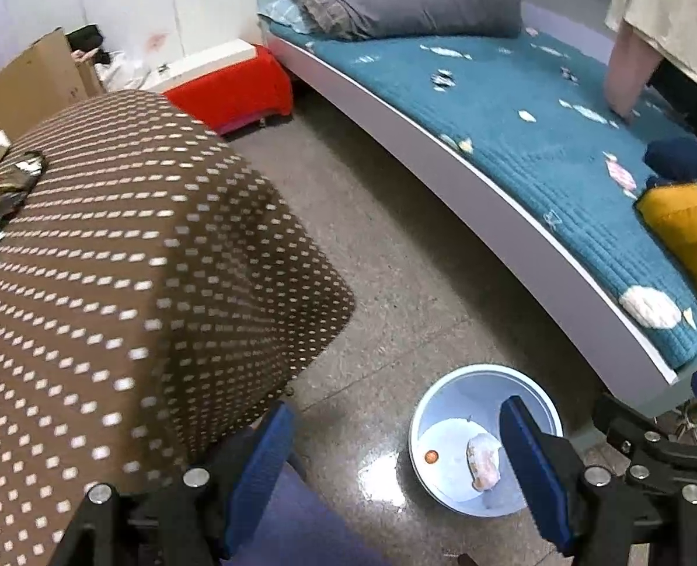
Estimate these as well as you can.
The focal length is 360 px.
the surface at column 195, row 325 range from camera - 5.7 inches
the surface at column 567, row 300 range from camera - 20.2 inches
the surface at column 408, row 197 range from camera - 45.3 inches
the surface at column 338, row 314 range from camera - 14.4 inches
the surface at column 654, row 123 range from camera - 29.9 inches
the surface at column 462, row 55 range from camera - 37.8 inches
